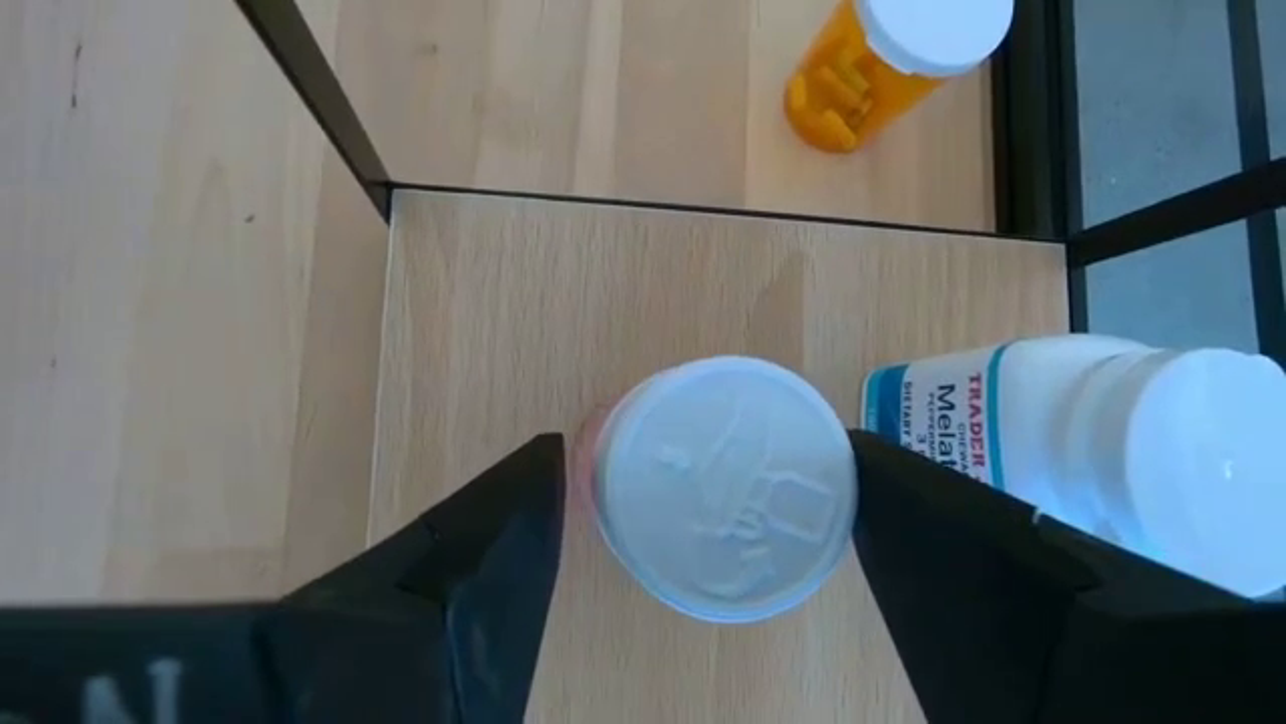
Operator: Is the white cap near [726, 471] too wide to be grasped by fingers that can open only to 3 in? True or false?
Robot: False
Operator: Does the white bottle near [1122, 431] need moving right or left to be centred horizontally in the frame?
Robot: Left
Operator: When the white bottle near [1122, 431] is moved over to the orange bottle near [895, 47], does it end up farther from the camera or closer to it?
Robot: Farther
Operator: Taking the white bottle near [1122, 431] as reference, does the white cap near [726, 471] lie to the right or left of it in the picture?
Robot: Left
Operator: camera-relative depth of the orange bottle near [895, 47] versus the white cap near [726, 471]: closer or farther?
Robot: Farther
Operator: right or left: to end up in the horizontal centre of the frame, which way does the orange bottle near [895, 47] move?
Robot: Left
